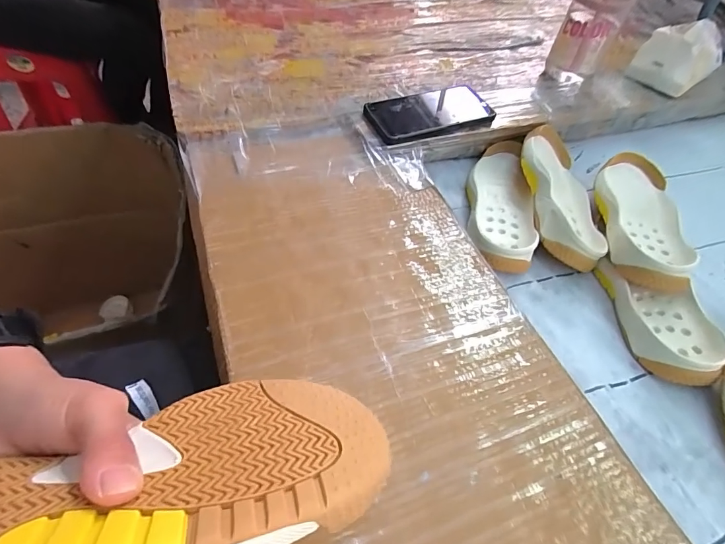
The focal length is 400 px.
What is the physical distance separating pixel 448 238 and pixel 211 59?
1.509ft

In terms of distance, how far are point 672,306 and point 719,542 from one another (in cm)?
21.7

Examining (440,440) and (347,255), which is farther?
(347,255)

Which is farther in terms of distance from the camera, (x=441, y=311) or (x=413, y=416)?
(x=441, y=311)

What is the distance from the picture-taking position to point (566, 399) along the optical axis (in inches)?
12.67

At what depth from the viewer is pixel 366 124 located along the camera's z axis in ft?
1.710

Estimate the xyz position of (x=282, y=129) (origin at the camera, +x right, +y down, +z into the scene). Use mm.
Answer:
(-102, -183, 512)

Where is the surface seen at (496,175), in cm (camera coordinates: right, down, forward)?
(19.0, -13.7, 56.4)

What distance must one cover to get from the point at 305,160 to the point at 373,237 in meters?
0.141

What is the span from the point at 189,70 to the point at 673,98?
2.452 ft

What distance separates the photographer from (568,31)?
613mm

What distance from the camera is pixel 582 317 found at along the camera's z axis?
42.1 cm

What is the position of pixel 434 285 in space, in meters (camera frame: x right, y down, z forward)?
(0.068, 0.013, 0.381)

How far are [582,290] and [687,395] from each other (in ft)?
0.434

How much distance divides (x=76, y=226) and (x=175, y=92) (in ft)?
1.984

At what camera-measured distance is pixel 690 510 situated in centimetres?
31.1

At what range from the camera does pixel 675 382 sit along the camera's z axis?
37.2cm

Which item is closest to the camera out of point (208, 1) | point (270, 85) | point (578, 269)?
point (578, 269)

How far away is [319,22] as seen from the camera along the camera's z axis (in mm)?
718

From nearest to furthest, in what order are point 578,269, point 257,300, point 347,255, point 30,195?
1. point 257,300
2. point 347,255
3. point 578,269
4. point 30,195

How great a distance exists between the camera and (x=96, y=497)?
0.459ft

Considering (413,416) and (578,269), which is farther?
(578,269)

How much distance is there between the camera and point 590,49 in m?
0.626
